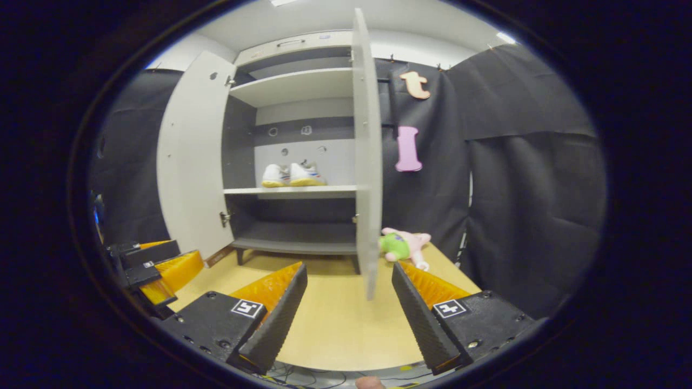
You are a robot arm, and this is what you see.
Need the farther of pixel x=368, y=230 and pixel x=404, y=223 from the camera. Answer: pixel x=404, y=223
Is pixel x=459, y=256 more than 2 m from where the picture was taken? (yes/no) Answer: No
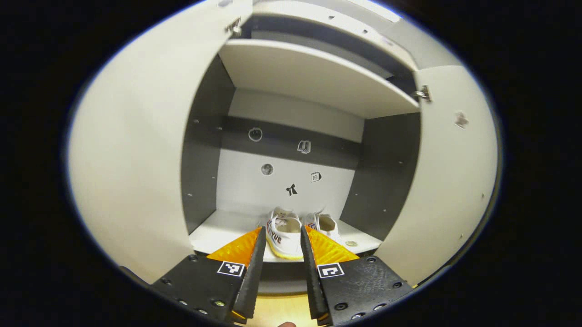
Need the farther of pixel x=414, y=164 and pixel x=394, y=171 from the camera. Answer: pixel x=394, y=171
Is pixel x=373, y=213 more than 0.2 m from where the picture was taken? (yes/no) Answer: Yes
